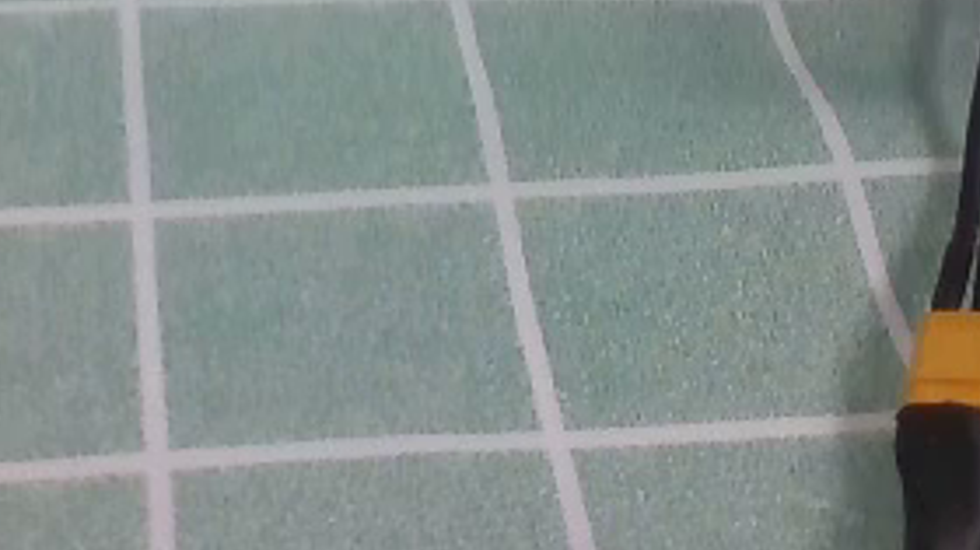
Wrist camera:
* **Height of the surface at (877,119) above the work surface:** 0.0 cm
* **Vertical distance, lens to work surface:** 21.0 cm
